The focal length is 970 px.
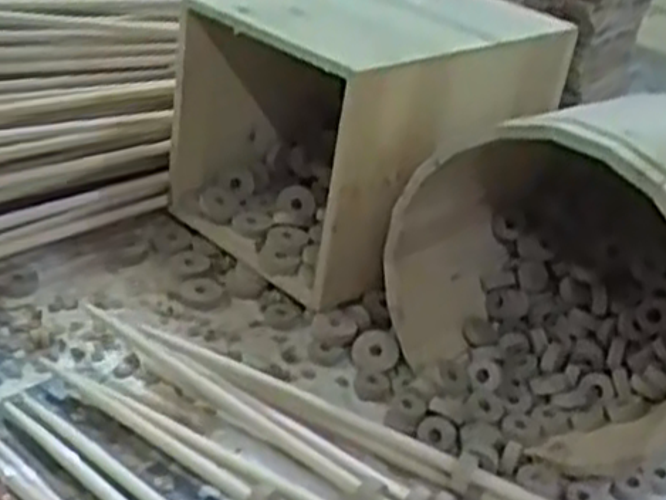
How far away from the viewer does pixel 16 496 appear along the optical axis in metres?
0.567

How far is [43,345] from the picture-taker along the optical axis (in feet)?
2.348

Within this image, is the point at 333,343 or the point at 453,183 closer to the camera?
the point at 453,183

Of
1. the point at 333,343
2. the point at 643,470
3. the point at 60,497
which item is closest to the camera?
the point at 60,497

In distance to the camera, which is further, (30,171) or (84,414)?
(30,171)

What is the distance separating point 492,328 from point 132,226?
12.56 inches

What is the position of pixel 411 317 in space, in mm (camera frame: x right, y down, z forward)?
(57, 50, 719)

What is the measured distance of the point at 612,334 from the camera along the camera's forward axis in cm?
71.1

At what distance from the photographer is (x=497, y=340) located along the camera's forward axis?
28.35 inches

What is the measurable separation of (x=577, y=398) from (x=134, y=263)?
0.376 m

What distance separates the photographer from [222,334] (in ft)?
2.479

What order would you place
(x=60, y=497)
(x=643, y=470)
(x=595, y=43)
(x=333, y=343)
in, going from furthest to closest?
(x=595, y=43) > (x=333, y=343) > (x=643, y=470) > (x=60, y=497)

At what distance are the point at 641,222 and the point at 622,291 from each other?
0.059 m

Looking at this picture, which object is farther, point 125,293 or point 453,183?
point 125,293

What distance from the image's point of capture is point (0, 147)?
0.754m

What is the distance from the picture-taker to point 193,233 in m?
0.850

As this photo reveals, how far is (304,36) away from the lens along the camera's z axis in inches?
31.02

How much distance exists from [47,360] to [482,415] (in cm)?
31.3

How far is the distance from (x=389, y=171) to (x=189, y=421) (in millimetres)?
237

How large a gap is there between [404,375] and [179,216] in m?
0.266

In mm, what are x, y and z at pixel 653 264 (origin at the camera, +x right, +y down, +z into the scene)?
(231, 11, 719)

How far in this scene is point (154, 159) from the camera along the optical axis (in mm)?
842

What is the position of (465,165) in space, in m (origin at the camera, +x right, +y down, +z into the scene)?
(0.086, -0.055, 0.648)
